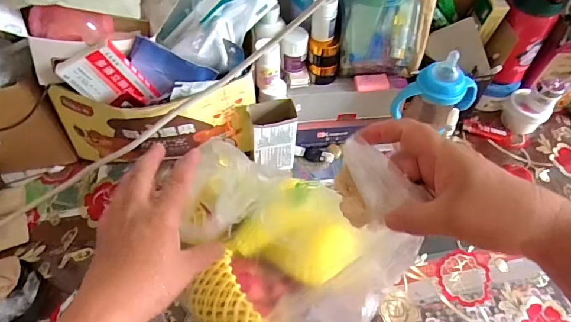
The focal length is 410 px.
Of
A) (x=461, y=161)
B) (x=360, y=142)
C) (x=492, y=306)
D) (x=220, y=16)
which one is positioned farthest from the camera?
(x=492, y=306)

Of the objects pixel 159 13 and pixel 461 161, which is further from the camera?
pixel 159 13

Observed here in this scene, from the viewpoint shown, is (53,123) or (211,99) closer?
(211,99)

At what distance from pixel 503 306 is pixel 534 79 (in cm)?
39.0

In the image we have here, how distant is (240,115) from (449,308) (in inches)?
14.59

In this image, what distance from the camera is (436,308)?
0.522 meters

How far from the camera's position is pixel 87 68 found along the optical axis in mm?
455

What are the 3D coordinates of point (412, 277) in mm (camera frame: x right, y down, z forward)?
(169, 156, 544)

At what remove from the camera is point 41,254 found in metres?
0.552

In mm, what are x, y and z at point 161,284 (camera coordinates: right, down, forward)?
(-89, 88, 291)

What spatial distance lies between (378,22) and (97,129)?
394 mm

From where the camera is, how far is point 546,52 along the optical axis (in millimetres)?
644

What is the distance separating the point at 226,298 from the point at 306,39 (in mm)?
346

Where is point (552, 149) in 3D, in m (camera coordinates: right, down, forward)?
(0.450, -0.019, 0.686)

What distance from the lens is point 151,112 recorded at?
486 mm

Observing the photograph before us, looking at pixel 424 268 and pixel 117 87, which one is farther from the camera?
pixel 424 268

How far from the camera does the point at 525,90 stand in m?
0.683

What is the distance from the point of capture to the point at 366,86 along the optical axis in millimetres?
592

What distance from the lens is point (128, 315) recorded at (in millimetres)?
266

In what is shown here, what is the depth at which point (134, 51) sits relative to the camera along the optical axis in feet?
1.546

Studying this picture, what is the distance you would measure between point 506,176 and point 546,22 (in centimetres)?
47.6

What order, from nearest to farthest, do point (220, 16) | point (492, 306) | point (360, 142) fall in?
point (360, 142), point (220, 16), point (492, 306)

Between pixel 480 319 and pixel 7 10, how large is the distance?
65.5 centimetres
